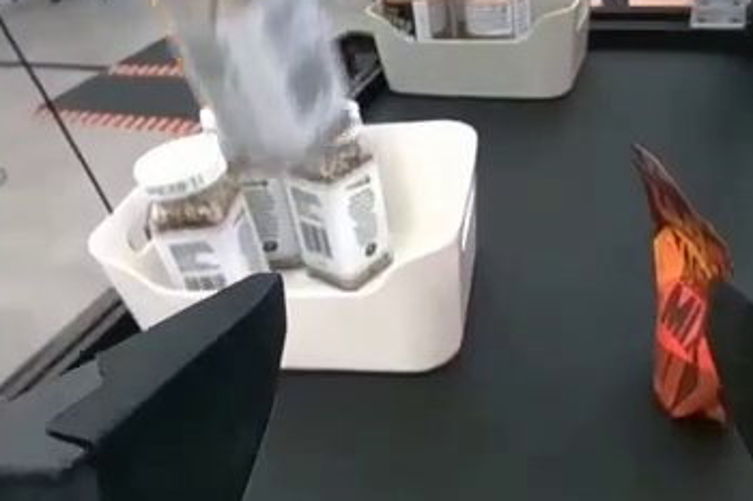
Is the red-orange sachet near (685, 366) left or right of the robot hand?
right
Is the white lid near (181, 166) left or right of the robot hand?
left
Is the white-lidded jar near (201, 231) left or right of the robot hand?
left
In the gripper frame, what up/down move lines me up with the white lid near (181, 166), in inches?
down 2.1
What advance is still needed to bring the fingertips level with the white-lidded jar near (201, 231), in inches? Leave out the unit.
9.2
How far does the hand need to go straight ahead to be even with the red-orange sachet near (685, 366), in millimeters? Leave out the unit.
163
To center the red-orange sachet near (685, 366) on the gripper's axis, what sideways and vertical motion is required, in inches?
right 4.0, then down 4.7
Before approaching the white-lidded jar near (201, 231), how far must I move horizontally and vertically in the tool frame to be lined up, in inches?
left 5.1, then down 3.4
